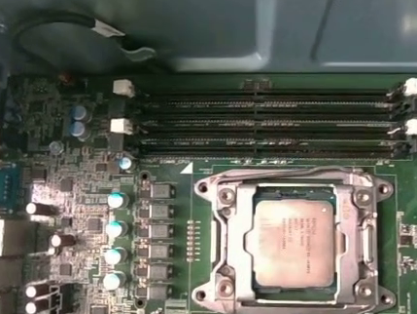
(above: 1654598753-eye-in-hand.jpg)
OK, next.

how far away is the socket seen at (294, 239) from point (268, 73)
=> Around 9.0 cm.
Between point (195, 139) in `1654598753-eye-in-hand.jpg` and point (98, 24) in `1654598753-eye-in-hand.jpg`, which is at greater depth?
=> Point (195, 139) in `1654598753-eye-in-hand.jpg`.
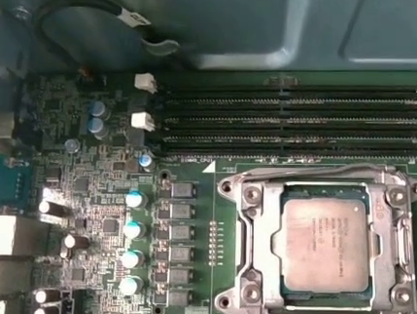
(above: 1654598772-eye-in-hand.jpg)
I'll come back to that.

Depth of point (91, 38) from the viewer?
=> Around 18.8 cm.
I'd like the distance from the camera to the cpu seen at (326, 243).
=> Around 17.3 cm.
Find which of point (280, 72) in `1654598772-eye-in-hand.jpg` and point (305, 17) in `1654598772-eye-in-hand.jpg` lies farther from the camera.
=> Point (280, 72) in `1654598772-eye-in-hand.jpg`.
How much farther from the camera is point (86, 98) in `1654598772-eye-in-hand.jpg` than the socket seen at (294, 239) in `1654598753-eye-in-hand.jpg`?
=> 2.9 cm.
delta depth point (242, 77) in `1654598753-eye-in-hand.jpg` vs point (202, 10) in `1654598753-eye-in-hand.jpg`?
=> Around 4.7 cm.
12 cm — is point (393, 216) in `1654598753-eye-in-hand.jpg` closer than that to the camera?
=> No.
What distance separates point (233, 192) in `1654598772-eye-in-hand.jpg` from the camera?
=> Around 19.0 cm.
